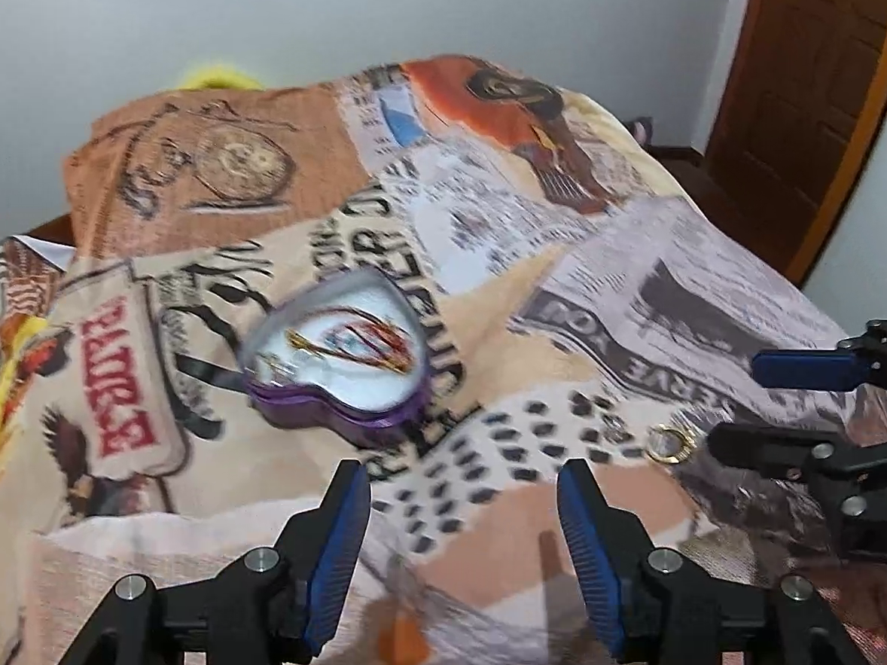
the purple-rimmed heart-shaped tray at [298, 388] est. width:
4 in.
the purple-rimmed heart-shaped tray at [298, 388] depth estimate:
8 in.
